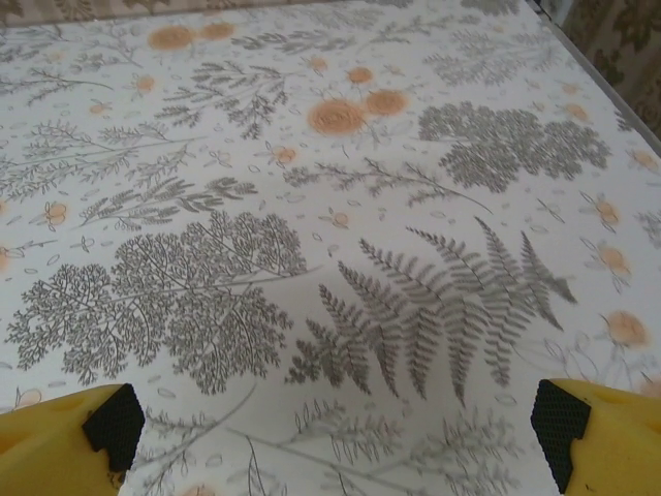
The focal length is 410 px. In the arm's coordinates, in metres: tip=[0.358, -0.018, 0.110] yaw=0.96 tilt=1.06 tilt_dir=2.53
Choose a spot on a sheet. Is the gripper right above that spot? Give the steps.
Sheet: at (332, 226)
Spot straight below the gripper: (338, 461)
Offset right in the picture ≈ -0.001 m
Offset up in the picture ≈ 0.125 m
Picture right, in the arm's axes = (cos(yaw), sin(yaw)) = (cos(0.96), sin(0.96)) = (0.574, 0.819)
Picture up, in the arm's axes = (-sin(yaw), cos(yaw)) = (-0.819, 0.574)
Move = offset right · picture right + offset up · picture up = -0.001 · (0.574, 0.819) + 0.125 · (-0.819, 0.574) = (-0.103, 0.071) m
New position = tip + move = (0.358, -0.018) + (-0.103, 0.071) = (0.255, 0.053) m
Length of the move = √((-0.103)² + 0.071²) = 0.125 m
Lined up (within 0.02 m)? 0.125 ≥ 0.02, so no
